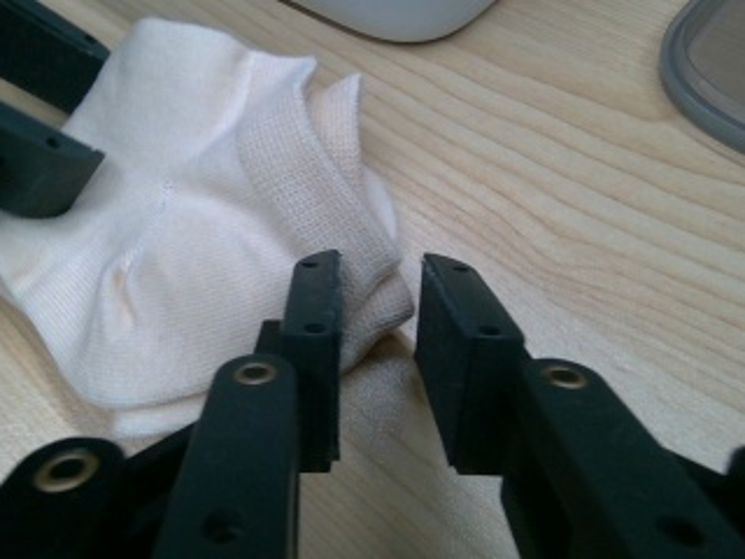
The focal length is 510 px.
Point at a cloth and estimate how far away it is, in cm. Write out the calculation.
Position in the image: (231, 189)
Opposite edges: (59, 366), (358, 92)
Size in the image = sqrt((358 - 59)^2 + (366 - 92)^2) = 406 px
Real size ≈ 8.1 cm
Distance from the camera = focal length * real size / size in the image = 510 * 8.1 / 406 = 10.2 cm
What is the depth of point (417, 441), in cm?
10.4
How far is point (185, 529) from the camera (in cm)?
4.5
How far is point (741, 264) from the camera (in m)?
0.123
